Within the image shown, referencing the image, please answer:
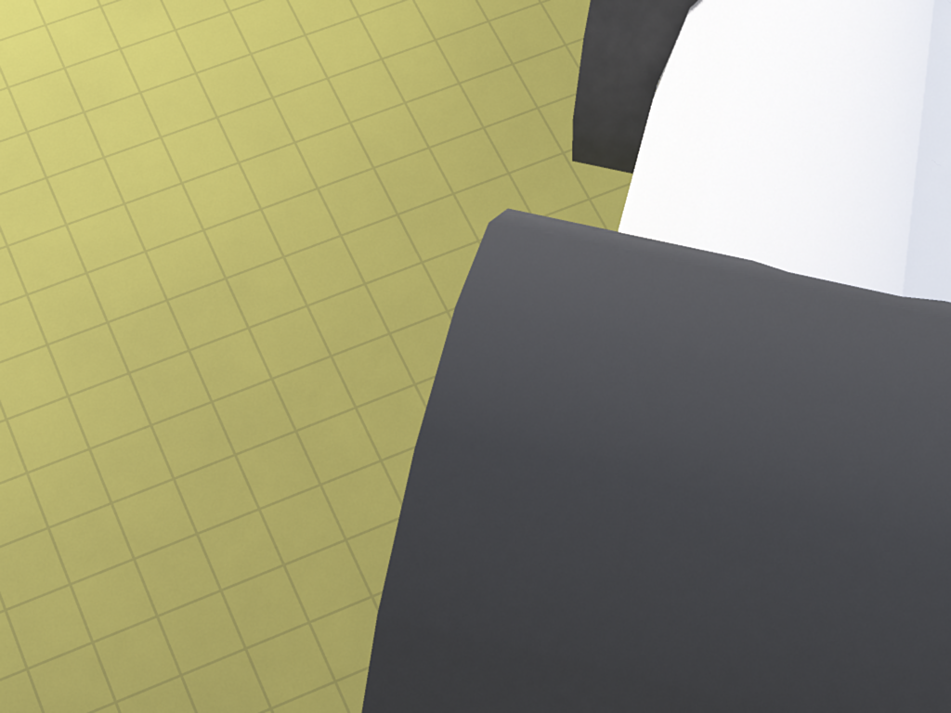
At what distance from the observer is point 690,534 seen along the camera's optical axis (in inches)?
11.68

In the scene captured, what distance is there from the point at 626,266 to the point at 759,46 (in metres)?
0.094

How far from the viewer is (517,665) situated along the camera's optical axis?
0.299 m

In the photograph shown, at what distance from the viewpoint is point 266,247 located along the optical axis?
66.1 centimetres

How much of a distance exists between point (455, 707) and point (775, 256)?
9.8cm

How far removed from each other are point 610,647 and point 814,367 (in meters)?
0.052

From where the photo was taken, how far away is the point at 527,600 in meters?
0.298

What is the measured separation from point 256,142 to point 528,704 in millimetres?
406

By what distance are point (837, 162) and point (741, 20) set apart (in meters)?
0.056

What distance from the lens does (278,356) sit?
0.642 meters

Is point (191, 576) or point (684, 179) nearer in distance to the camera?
point (684, 179)

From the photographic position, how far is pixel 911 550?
0.294 m

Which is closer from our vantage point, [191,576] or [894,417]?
[894,417]

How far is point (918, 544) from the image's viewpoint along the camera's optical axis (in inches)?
11.60

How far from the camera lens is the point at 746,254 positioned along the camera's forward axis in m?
0.353

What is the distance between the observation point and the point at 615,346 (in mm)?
309

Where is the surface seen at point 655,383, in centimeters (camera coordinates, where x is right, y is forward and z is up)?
(2.6, 30.6, -0.4)

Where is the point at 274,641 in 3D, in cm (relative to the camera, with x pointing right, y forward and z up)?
(-5.8, 59.7, -8.2)

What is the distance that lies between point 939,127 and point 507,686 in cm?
14.3

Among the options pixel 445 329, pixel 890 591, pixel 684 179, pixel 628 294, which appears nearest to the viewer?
pixel 890 591

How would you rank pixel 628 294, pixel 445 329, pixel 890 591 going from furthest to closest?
pixel 445 329 → pixel 628 294 → pixel 890 591

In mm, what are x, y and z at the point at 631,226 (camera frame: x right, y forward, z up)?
(29, 390, 24)
